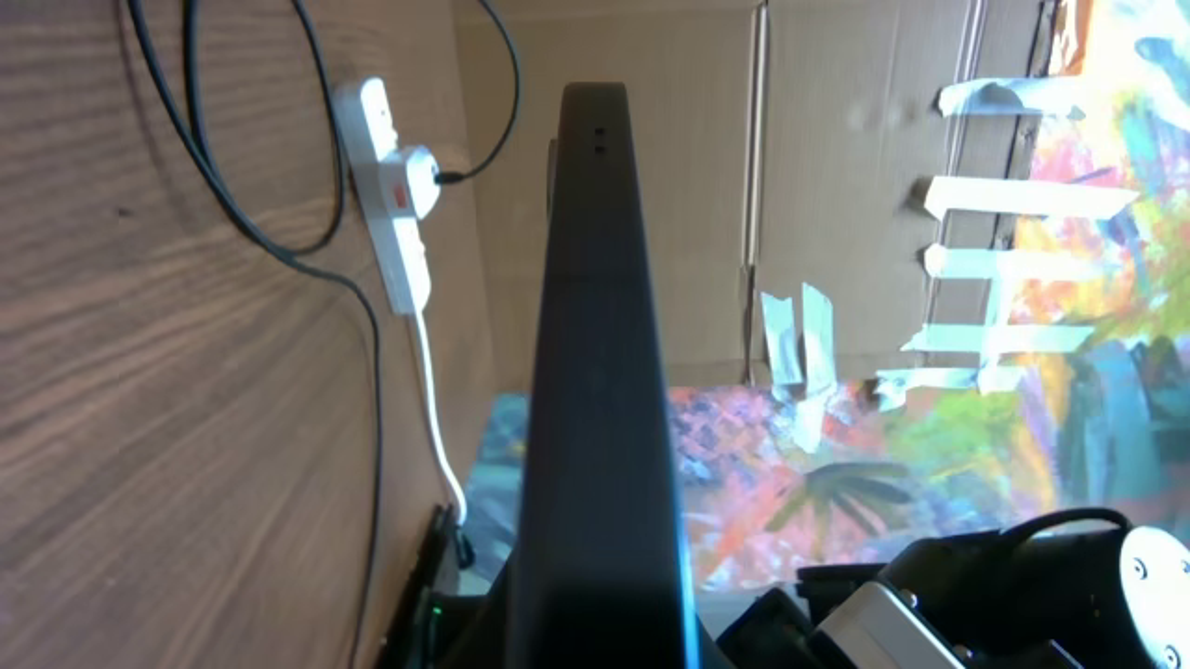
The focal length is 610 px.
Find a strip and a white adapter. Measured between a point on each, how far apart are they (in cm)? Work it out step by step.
Strip: pixel (964, 194), depth ~ 95.3 cm
White adapter: pixel (398, 188), depth ~ 48.5 cm
Gap across the image ~ 75.1 cm
Depth gap = 95.3 - 48.5 = 46.8 cm
Straight-line distance = sqrt(gap across the image**2 + depth gap**2) = sqrt(75.1**2 + 46.8**2) = 88.5 cm
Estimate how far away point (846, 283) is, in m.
1.015
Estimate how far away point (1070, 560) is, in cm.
21.7
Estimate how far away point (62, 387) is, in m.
0.224
